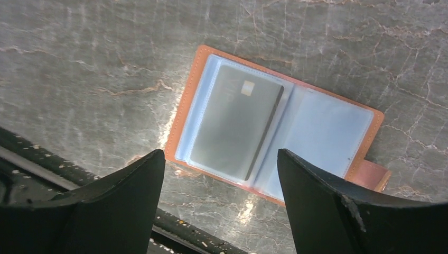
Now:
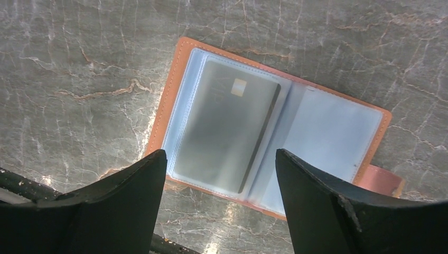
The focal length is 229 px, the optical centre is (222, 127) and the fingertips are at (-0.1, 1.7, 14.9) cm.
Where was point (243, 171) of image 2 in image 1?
[249, 161]
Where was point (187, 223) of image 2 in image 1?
[200, 206]
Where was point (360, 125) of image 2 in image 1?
[353, 124]
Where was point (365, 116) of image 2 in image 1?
[358, 115]
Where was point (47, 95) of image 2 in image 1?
[88, 92]
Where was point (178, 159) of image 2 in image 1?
[194, 148]
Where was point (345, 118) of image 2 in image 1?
[340, 117]
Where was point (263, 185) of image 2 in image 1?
[267, 174]
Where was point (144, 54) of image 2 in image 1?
[169, 59]
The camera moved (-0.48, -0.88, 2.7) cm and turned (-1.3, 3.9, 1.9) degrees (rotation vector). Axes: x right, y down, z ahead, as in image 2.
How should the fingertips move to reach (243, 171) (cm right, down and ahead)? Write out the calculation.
Same point in image 1: (249, 161)
Lens distortion: small
With the camera's turn undone = (249, 161) rotated by (1.3, -3.9, -1.9) degrees = (234, 155)
Shift in y = 155 − 171 = -16 px
Pixels from centre = 155 − 127 = 28 px
Depth = (focal length × move down − pixels from centre × move ahead) / shift = (229 × (-0.88) − 28 × 2.7) / (-16) = (-201.52 − 75.6) / (-16) = -277.12 / (-16) = 17.3 cm
Right of the camera = (x − centre x) × depth / focal length = (243 − 222) × 17.3 / 229 = 1.6 cm
Down from the camera = (y − centre y) × depth / focal length = (171 − 127) × 17.3 / 229 = 3.3 cm
From the fingertips = (right, down, depth) − fingertips = (1.6, 3.3, 17.3) − (-0.1, 1.7, 14.9) = (1.7, 1.6, 2.4) cm
Is that point where the fingertips would close? no
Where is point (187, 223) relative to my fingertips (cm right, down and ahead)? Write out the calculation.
Same point in image 1: (200, 206)
Lens distortion: small
With the camera's turn undone = (200, 206) rotated by (1.3, -3.9, -1.9) degrees = (187, 202)
Shift in y = 202 − 223 = -21 px
Pixels from centre = 202 − 127 = 75 px
Depth = (focal length × move down − pixels from centre × move ahead) / shift = (229 × (-0.88) − 75 × 2.7) / (-21) = (-201.52 − 202.5) / (-21) = -404.02 / (-21) = 19.2 cm
Right of the camera = (x − centre x) × depth / focal length = (187 − 222) × 19.2 / 229 = -2.9 cm
Down from the camera = (y − centre y) × depth / focal length = (223 − 127) × 19.2 / 229 = 8.0 cm
From the fingertips = (right, down, depth) − fingertips = (-2.9, 8.0, 19.2) − (-0.1, 1.7, 14.9) = (-2.8, 6.3, 4.3) cm
Is that point where the fingertips would close? no
